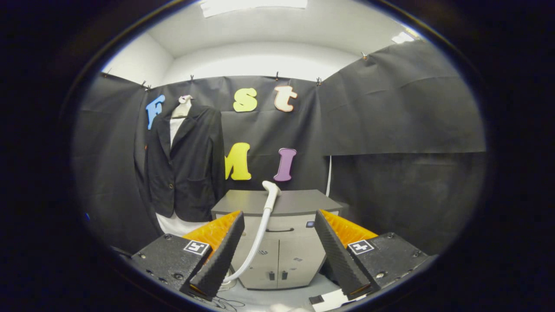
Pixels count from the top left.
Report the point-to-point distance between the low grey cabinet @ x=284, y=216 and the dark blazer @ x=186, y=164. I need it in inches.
18.9
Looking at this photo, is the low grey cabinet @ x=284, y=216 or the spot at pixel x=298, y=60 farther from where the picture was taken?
spot at pixel x=298, y=60
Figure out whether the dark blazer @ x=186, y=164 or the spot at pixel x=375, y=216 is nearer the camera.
dark blazer @ x=186, y=164
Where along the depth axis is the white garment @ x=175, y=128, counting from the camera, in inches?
20.1
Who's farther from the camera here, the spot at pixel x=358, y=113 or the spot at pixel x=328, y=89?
spot at pixel x=328, y=89
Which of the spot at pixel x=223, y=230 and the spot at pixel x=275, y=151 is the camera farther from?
spot at pixel x=275, y=151
